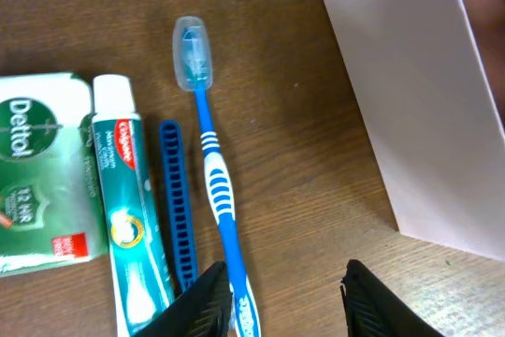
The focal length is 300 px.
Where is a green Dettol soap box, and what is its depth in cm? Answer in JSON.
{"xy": [47, 212], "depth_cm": 13.1}
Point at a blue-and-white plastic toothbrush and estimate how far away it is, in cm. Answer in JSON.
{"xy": [192, 59], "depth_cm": 15.7}
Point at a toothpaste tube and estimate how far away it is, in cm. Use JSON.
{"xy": [144, 298], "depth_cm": 15.0}
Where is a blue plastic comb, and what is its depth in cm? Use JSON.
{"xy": [171, 141], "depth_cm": 16.3}
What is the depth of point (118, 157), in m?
0.146
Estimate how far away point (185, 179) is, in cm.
16.5
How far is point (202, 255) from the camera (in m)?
0.173
